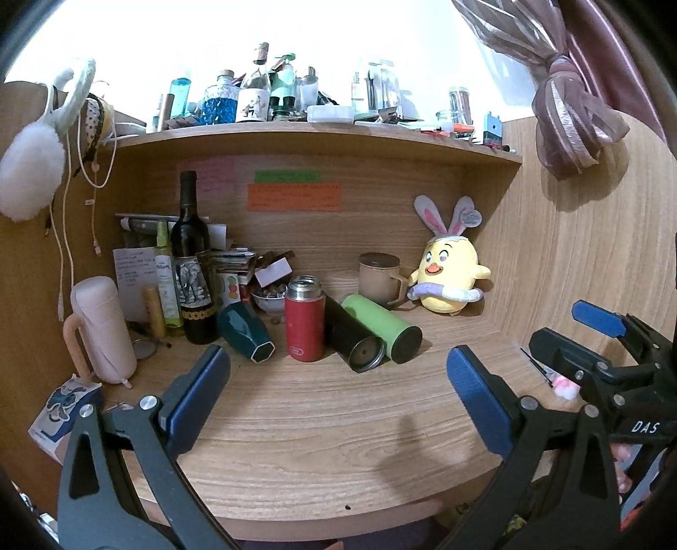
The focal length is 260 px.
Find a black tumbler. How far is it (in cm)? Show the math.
Location: (358, 346)
Edge pixels: (336, 351), (360, 322)
Span in pixels = √((360 - 336)² + (351 - 322)²) = 38 px
True span ≈ 5.8 cm
Depth = focal length × true span / span in pixels = 260 × 5.8 / 38 = 39.7 cm
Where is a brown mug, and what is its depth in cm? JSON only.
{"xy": [379, 270], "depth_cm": 54.6}
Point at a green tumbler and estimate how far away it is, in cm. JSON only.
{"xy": [403, 339], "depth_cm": 38.3}
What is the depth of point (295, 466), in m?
0.212
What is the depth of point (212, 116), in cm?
31.7
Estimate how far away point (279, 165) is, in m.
0.529
